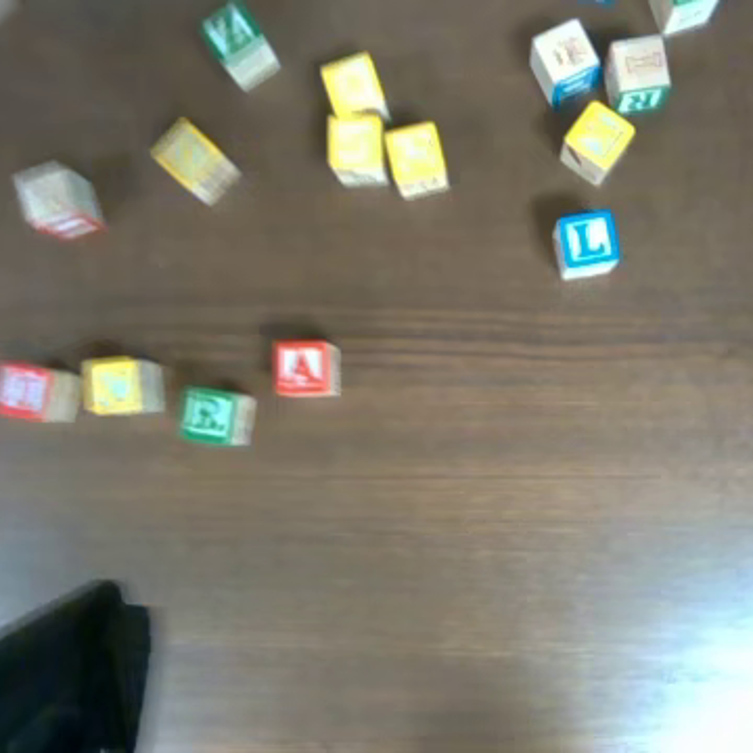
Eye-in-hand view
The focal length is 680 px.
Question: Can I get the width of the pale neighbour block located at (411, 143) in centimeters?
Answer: 3.0

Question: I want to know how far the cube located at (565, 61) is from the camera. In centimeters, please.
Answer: 40.0

